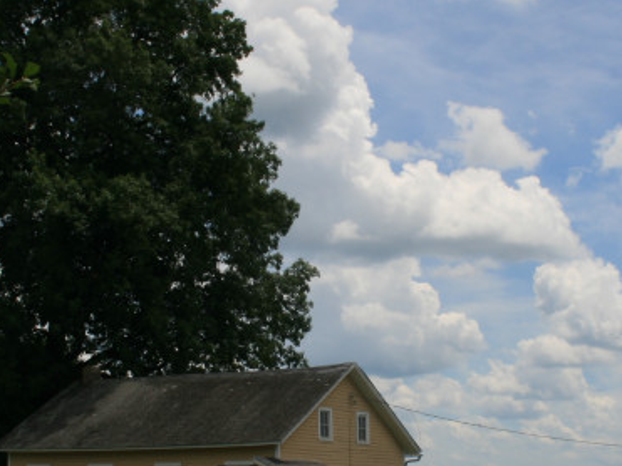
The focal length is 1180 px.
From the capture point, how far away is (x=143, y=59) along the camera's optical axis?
37684mm

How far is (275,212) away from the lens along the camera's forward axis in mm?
40663

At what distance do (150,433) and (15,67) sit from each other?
28.0 meters

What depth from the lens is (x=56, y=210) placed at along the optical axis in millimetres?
34916

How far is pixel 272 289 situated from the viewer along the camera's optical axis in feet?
133

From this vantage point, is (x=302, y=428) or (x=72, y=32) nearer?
(x=302, y=428)

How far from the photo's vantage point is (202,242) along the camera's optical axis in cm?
3820

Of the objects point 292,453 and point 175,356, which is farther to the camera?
point 175,356

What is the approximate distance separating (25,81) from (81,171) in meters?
32.3

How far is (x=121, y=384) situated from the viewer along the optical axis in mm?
36505

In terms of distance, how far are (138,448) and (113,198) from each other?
25.3 ft

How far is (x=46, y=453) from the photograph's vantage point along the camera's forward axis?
34771mm

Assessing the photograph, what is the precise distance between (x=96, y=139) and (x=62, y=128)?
139 centimetres

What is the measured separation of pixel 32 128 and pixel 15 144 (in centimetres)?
76

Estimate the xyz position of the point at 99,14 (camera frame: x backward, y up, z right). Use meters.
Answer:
(-39.45, 7.05, -6.84)

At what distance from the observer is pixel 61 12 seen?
3954 centimetres

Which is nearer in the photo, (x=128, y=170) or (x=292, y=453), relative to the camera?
(x=292, y=453)

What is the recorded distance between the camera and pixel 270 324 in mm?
41080

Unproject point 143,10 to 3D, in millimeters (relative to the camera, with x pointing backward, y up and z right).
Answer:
(-39682, 7211, -5461)

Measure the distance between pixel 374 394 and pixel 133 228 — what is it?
28.8ft

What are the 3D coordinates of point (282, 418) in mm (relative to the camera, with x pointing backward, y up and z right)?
(-31145, -4938, -761)
